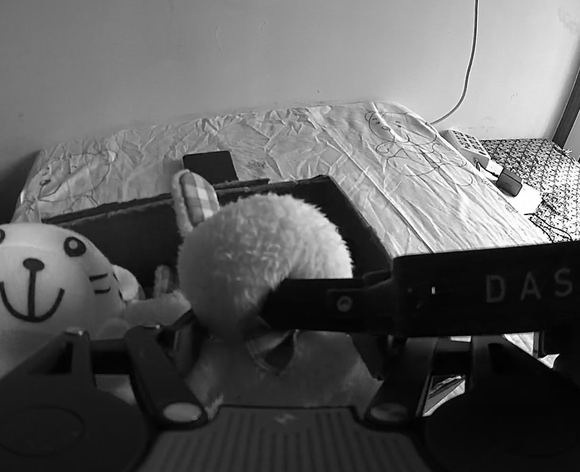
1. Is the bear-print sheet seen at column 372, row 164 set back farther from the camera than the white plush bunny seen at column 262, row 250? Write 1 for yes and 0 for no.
1
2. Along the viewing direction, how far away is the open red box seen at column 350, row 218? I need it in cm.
It's about 26.5 centimeters away.
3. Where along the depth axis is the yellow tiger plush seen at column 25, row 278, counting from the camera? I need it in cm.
The camera is 14.9 centimeters from the yellow tiger plush seen at column 25, row 278.
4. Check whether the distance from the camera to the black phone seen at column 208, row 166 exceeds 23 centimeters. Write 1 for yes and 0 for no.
1
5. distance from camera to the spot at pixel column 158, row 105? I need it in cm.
I'd say 56.8 centimeters.
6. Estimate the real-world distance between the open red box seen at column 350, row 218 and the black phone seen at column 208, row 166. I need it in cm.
~28.6 centimeters
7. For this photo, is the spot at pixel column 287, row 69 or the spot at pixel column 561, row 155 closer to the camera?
I'd say the spot at pixel column 287, row 69.
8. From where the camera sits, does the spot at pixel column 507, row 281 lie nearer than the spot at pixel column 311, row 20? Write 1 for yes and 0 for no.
1
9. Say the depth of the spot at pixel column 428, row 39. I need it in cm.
It's roughly 66.7 centimeters from the lens.
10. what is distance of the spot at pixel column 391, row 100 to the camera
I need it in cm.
I'd say 75.1 centimeters.
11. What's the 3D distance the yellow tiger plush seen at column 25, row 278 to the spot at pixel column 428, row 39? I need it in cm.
Approximately 82.9 centimeters.
